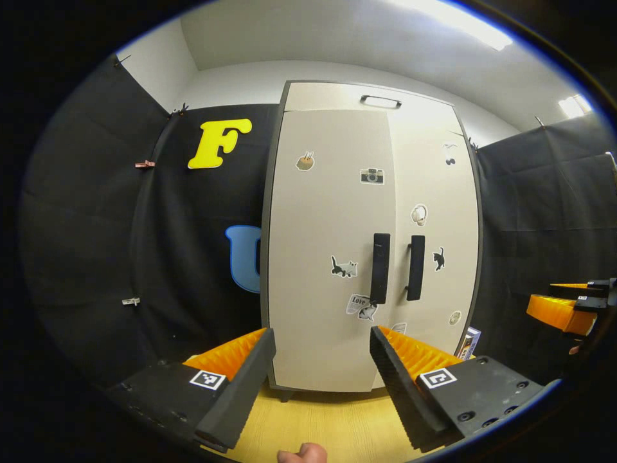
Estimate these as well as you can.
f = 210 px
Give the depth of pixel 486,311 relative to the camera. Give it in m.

0.61 meters

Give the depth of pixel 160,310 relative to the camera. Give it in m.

0.69 meters

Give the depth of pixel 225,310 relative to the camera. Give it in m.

0.79 meters

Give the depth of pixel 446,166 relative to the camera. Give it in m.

0.40 meters

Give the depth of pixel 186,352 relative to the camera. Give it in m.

0.71 meters

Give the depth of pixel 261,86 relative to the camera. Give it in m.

0.93 meters

